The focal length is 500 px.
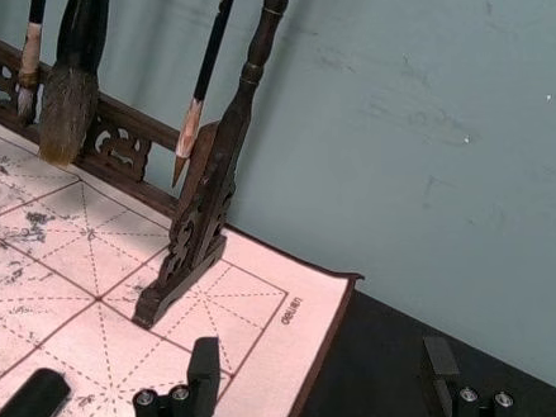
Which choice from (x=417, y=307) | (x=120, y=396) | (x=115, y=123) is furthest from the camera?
(x=417, y=307)

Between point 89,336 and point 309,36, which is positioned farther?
point 309,36

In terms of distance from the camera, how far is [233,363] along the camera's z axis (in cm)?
30.6

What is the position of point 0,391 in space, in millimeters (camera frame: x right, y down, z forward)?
(-134, 88, 246)

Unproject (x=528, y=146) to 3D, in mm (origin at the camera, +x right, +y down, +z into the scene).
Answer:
(185, -46, 358)

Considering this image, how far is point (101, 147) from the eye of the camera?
336 millimetres

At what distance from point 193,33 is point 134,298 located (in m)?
0.212

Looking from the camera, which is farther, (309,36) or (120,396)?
(309,36)

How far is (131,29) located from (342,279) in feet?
0.885

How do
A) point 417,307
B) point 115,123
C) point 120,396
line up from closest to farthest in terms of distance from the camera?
point 120,396
point 115,123
point 417,307

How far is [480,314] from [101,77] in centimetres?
38.1

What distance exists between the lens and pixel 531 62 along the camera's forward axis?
13.33 inches

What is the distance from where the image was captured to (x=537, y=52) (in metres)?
0.335

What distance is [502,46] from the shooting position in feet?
1.116

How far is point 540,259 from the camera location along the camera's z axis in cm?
38.3

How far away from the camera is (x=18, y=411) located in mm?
225

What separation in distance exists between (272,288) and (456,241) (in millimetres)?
153

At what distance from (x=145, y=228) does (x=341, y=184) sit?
0.523ft

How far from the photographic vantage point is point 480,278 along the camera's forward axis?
15.84 inches

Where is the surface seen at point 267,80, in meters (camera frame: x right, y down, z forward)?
(-0.008, -0.102, 0.395)

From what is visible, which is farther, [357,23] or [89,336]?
[357,23]

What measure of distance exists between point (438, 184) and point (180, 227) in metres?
0.205

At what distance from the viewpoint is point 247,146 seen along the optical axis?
1.377ft
